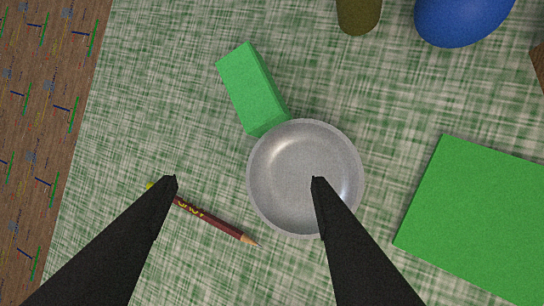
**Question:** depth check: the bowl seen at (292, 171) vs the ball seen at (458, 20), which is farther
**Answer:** bowl

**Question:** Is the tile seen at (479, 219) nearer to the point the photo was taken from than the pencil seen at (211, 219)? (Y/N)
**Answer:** Y

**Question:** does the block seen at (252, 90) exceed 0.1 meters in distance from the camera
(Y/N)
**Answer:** Y

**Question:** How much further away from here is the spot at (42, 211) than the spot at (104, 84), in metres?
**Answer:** 1.032

